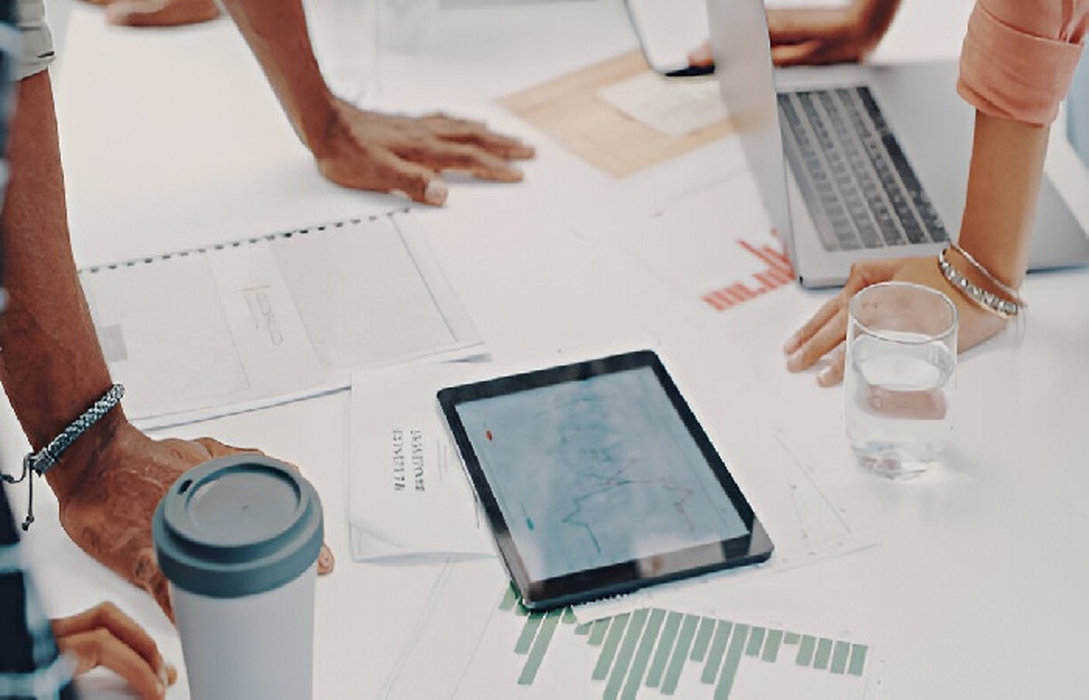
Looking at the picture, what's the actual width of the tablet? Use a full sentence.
The breadth of the tablet is about 0.18 metres.
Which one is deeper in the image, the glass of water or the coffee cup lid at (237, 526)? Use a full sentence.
In this photo, of the coffee cup lid at (237, 526) and the glass of water, the more distant one is the glass of water.
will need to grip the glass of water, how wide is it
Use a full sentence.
The glass of water has a width of 0.07 metres.
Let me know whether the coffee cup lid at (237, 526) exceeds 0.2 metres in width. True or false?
False.
